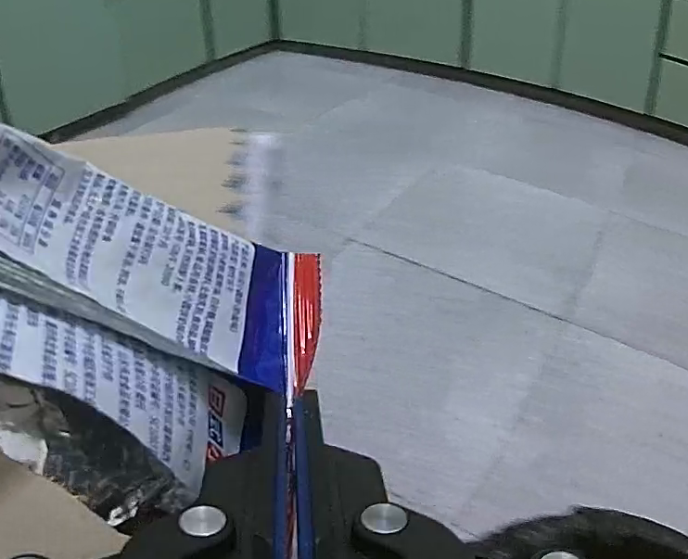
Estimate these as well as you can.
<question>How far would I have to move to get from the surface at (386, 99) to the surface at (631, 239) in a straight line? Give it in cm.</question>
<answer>107.1 cm</answer>
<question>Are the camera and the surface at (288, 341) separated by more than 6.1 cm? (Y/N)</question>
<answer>Y</answer>
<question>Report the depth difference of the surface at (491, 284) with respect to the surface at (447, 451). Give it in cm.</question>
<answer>32.5 cm</answer>
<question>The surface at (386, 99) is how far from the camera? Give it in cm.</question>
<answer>201.3 cm</answer>
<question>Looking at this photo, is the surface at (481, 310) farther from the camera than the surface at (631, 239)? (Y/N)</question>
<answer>N</answer>
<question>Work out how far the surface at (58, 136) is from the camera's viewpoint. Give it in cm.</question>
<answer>175.1 cm</answer>
